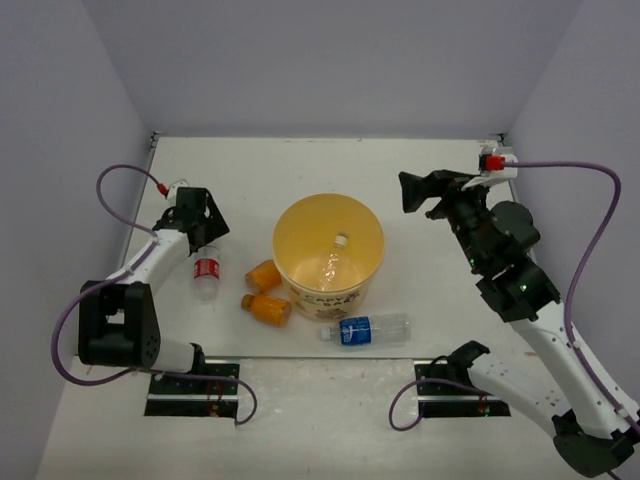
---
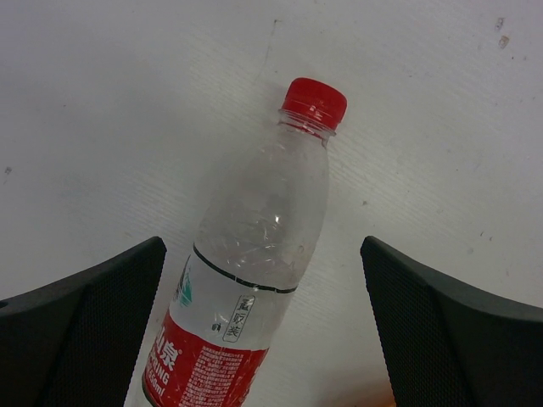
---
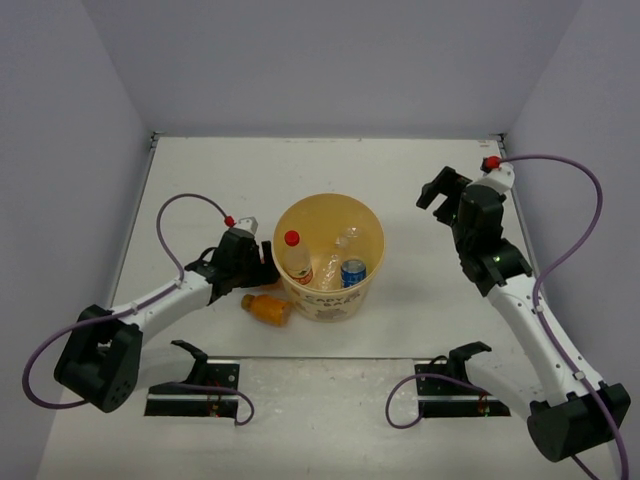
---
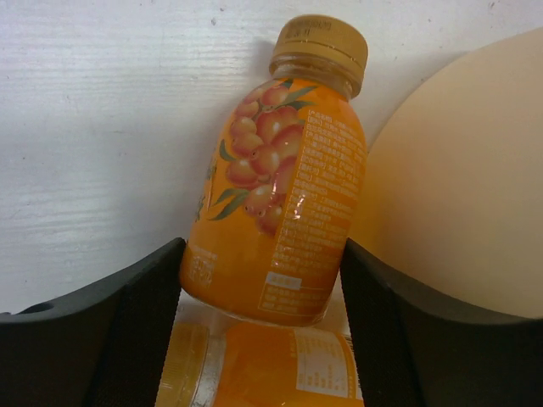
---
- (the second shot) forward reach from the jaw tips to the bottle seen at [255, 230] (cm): 1.8
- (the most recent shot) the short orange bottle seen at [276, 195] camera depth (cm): 10.9
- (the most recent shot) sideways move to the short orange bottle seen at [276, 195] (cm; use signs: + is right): 0.8
